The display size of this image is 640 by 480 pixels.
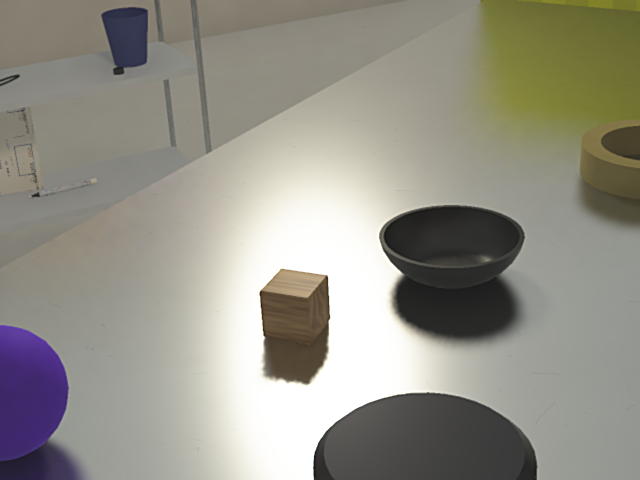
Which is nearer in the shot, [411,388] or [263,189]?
[411,388]

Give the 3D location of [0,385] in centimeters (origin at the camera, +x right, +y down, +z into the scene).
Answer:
(-15.0, 6.8, 51.6)

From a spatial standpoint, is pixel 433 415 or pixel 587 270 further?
pixel 587 270

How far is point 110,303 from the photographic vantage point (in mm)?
694

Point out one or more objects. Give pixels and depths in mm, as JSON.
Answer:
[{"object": "block", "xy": [295, 305], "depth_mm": 628}]

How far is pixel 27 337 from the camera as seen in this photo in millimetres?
539

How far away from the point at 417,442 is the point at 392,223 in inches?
14.19

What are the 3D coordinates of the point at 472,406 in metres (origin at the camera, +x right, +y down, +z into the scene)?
(0.053, 0.058, 0.383)

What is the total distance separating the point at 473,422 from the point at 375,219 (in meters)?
0.42

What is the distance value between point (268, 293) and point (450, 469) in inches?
11.48

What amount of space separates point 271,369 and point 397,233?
0.15m

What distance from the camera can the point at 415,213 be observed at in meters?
0.73

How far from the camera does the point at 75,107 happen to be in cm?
342.5

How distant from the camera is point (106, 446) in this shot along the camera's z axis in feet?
1.83

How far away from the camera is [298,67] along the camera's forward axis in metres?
3.69

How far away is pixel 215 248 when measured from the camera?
75.8 centimetres

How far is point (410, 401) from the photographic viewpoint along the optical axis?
1.273 feet

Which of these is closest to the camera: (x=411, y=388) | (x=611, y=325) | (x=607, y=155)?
(x=411, y=388)
